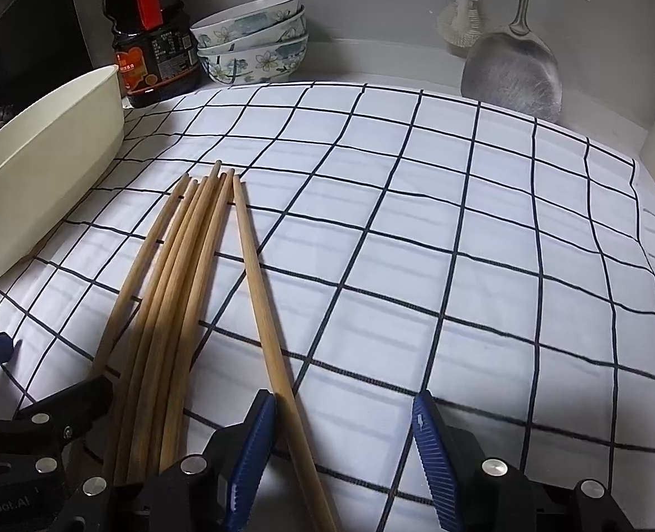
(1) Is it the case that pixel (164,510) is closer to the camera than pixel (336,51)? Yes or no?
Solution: yes
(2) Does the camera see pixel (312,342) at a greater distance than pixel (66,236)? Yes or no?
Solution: no
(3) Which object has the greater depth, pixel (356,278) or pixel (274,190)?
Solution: pixel (274,190)
